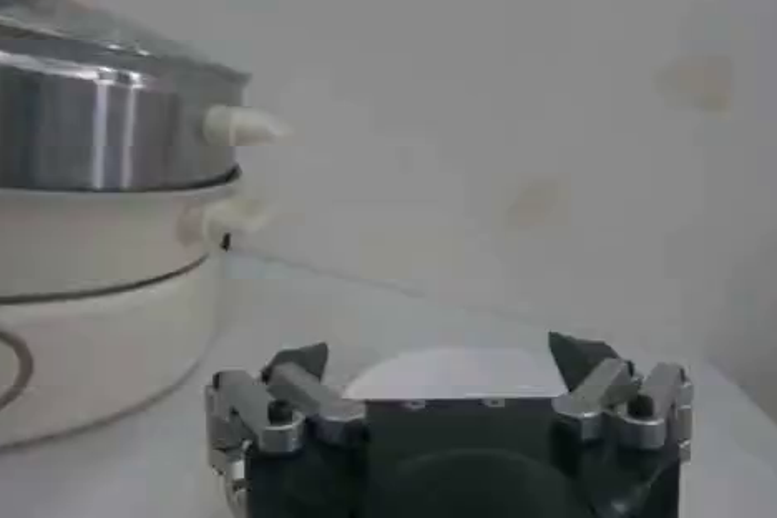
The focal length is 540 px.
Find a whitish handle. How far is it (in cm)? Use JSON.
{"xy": [236, 127], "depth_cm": 32.7}
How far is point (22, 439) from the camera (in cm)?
28.6
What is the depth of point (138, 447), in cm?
31.6
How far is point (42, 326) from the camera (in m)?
0.27
